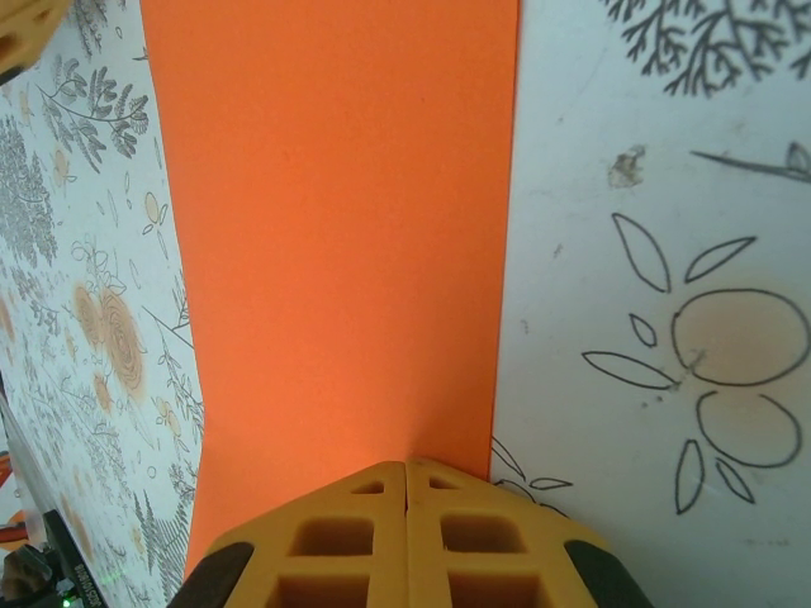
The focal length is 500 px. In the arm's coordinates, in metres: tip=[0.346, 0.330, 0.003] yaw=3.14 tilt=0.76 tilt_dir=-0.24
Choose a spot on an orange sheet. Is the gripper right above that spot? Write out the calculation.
Orange sheet: at (338, 129)
Where the gripper would land: (413, 482)
Gap right in the picture ≈ -0.017 m
Gap up in the picture ≈ 0.063 m
Picture right, in the arm's axes = (cos(yaw), sin(yaw)) = (cos(3.14), sin(3.14)) = (-1.000, 0.002)
Picture up, in the arm's axes = (-sin(yaw), cos(yaw)) = (-0.002, -1.000)
Move = gap right × picture right + gap up × picture up = -0.017 × (-1.000, 0.002) + 0.063 × (-0.002, -1.000) = (0.017, -0.063) m
New position = tip + move = (0.346, 0.330) + (0.017, -0.063) = (0.363, 0.267) m
Distance to move = √(0.017² + (-0.063)²) = 0.065 m
Lined up (within 0.02 m)? 0.065 ≥ 0.02, so no
